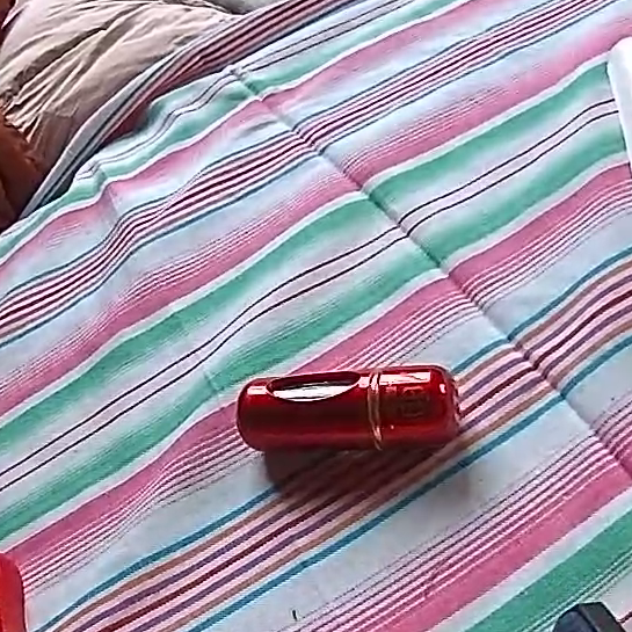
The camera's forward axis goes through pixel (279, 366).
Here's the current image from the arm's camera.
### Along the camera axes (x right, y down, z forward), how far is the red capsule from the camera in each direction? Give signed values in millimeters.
[25, 4, 222]

